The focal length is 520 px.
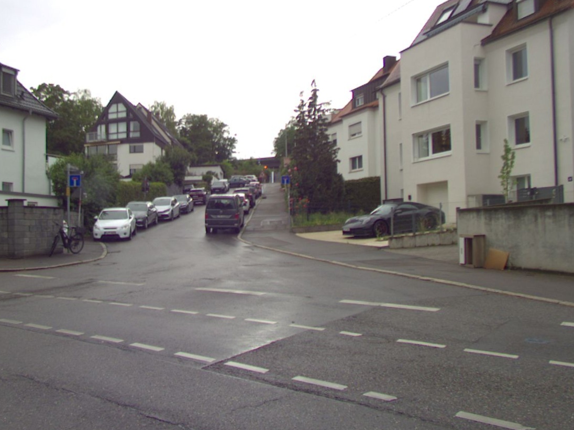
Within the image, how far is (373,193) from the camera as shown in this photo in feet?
118

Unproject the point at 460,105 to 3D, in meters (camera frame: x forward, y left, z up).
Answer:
(26.81, -8.08, 5.09)

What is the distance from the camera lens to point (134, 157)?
66165mm

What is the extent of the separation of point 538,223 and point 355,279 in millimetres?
4515

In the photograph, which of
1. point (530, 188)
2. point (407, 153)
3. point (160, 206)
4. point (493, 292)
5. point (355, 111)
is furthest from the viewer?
point (355, 111)

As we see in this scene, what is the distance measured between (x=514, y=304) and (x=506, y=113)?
19.9 metres

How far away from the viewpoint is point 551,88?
24.4 meters

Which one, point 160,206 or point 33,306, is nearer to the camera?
point 33,306

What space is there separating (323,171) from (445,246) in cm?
1387

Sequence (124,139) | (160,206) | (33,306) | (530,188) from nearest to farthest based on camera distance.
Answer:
1. (33,306)
2. (530,188)
3. (160,206)
4. (124,139)

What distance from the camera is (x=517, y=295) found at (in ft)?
30.3

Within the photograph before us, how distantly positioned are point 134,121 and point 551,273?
200 ft

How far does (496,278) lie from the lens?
1144 centimetres

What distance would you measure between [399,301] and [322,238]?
49.9 ft

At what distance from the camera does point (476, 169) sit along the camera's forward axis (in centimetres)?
2690

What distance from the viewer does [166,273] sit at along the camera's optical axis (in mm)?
13021

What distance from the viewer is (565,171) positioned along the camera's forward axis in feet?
78.7

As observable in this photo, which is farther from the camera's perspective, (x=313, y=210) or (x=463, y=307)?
(x=313, y=210)

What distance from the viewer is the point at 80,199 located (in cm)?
2336

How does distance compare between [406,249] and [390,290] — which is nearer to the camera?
[390,290]

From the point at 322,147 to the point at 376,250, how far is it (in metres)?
15.3

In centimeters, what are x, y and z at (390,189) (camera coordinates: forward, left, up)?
(3403, -624, 156)

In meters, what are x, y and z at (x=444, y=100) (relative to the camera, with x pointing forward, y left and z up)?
(27.72, -7.64, 5.57)
